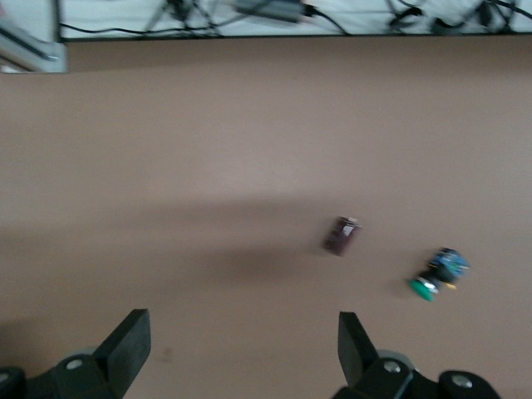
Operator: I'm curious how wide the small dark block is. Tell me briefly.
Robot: About 36 millimetres across.
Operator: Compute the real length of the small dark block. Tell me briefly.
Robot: 61 millimetres or so.
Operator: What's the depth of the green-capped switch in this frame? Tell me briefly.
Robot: 456 millimetres, roughly.
